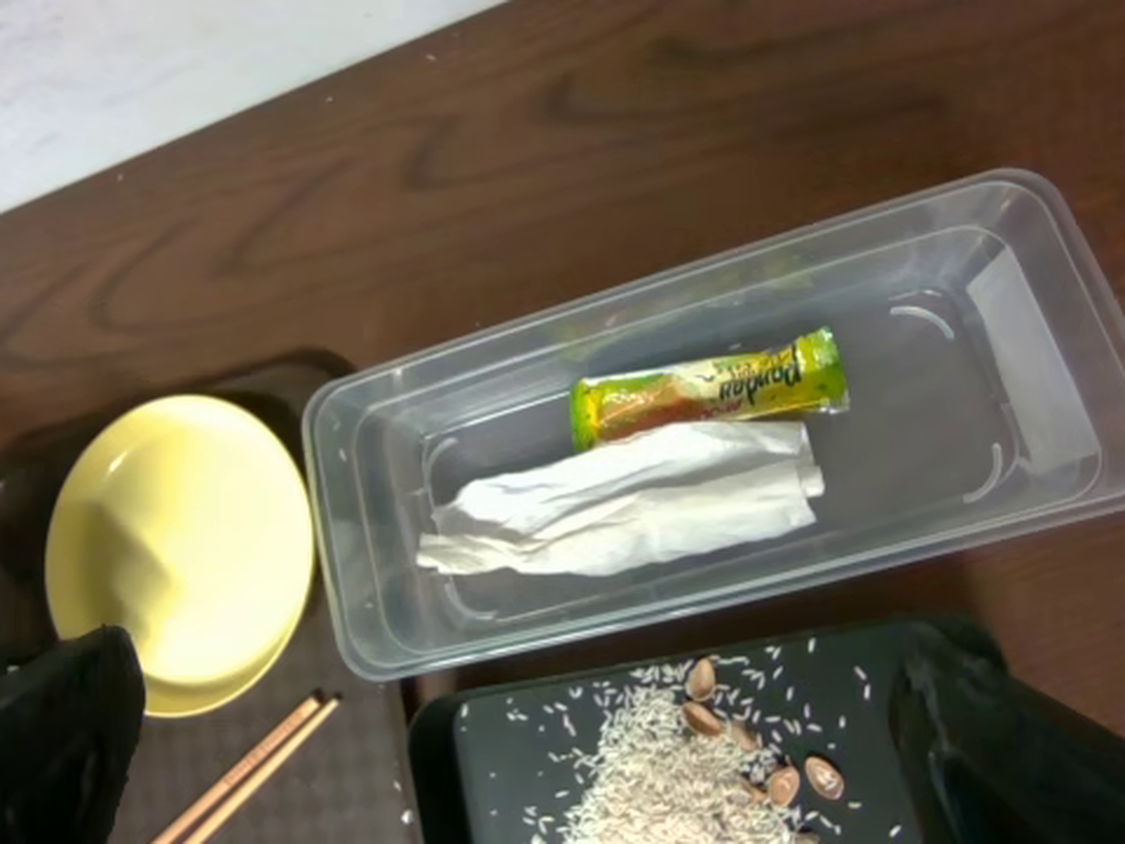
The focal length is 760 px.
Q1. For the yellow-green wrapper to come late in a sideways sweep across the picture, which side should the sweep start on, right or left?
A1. left

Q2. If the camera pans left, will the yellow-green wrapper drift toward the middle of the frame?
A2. no

